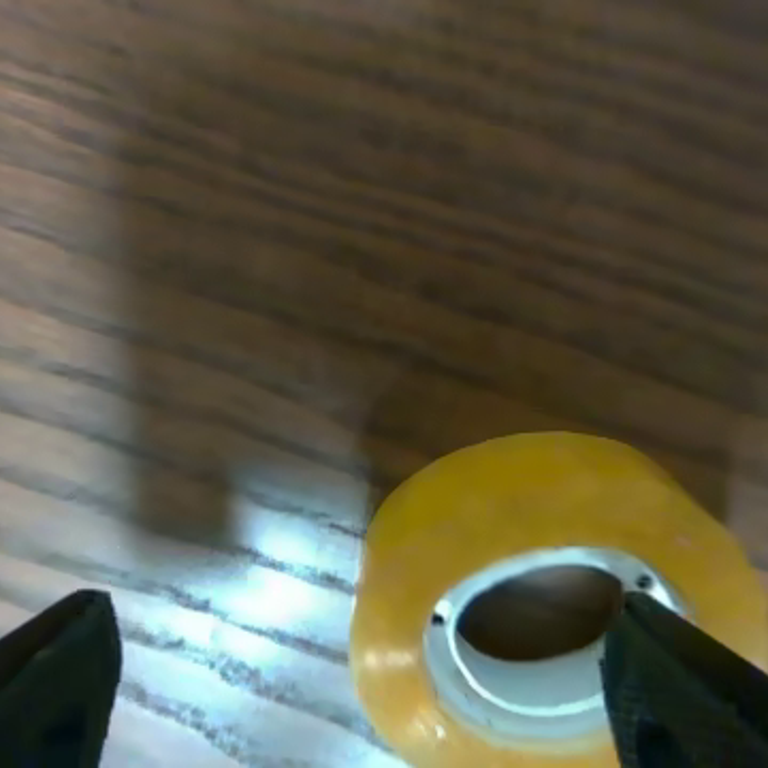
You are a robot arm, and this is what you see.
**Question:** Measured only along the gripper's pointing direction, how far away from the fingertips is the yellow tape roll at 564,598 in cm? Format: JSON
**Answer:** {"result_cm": 1.6}

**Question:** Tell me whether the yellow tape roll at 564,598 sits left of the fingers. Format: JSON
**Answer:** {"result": false}

